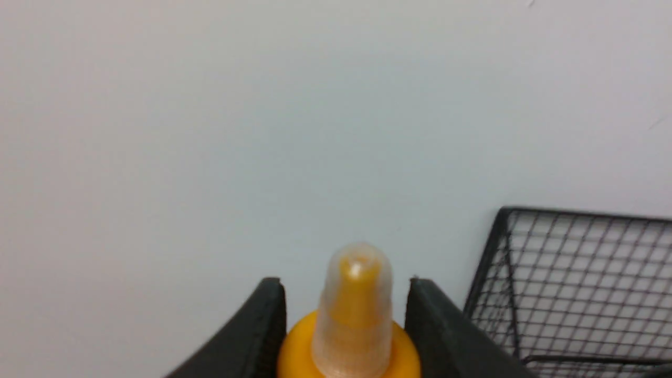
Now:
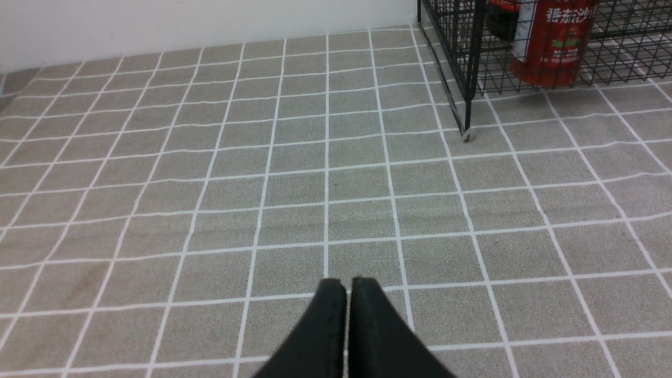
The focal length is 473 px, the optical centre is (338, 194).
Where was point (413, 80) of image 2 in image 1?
out of view
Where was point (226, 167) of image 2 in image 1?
out of view
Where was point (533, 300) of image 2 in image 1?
out of view
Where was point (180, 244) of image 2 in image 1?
out of view
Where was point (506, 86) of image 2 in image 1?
out of view
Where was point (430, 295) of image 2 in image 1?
out of view
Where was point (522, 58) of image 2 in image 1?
out of view
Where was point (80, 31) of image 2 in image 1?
out of view
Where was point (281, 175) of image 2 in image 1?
out of view
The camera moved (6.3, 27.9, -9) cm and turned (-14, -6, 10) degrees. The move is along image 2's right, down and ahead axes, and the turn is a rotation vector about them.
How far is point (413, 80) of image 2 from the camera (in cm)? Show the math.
Match in image 1: out of view, so can't triangulate
Depth by eye ≈ 46.5 cm
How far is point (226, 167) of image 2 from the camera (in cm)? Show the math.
Match in image 1: out of view, so can't triangulate
Depth by eye ≈ 39.0 cm
